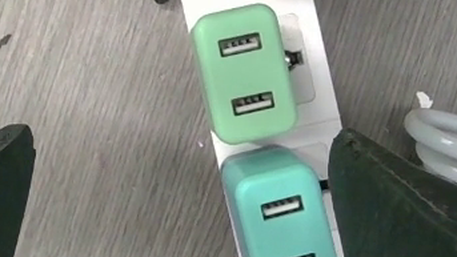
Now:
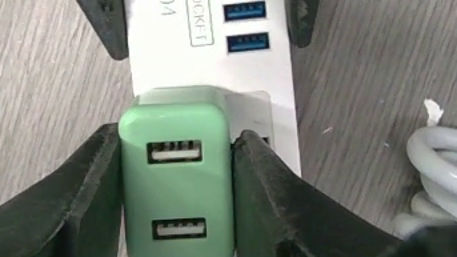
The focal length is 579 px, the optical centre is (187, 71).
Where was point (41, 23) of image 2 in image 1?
[98, 25]
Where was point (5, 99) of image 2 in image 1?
[65, 88]
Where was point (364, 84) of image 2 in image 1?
[367, 78]
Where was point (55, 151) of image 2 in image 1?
[106, 133]
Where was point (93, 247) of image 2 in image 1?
on the gripper
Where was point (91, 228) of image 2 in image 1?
on the gripper
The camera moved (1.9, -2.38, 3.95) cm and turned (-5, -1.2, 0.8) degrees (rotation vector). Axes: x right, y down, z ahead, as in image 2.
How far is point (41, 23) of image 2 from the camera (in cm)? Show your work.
In image 1: (98, 25)
Lens distortion: small
With the camera's turn undone = (98, 25) rotated by (5, 1.2, -0.8) degrees = (109, -25)
Shift in x = 109 − 41 = 68 px
Pixels from centre = 109 − 187 = -78 px
Depth = (focal length × move right − pixels from centre × move ahead) ÷ shift = (579 × 1.9 − (-78) × 3.95) ÷ 68 = (1100.1 − (-308.1)) ÷ 68 = 1408.2 ÷ 68 = 20.7 cm
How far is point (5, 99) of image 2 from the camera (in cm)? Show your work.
In image 1: (65, 88)
Lens distortion: small
With the camera's turn undone = (65, 88) rotated by (5, 1.2, -0.8) degrees = (77, 39)
Shift in x = 77 − 5 = 72 px
Pixels from centre = 77 − 187 = -110 px
Depth = (focal length × move right − pixels from centre × move ahead) ÷ shift = (579 × 1.9 − (-110) × 3.95) ÷ 72 = (1100.1 − (-434.5)) ÷ 72 = 1534.6 ÷ 72 = 21.3 cm
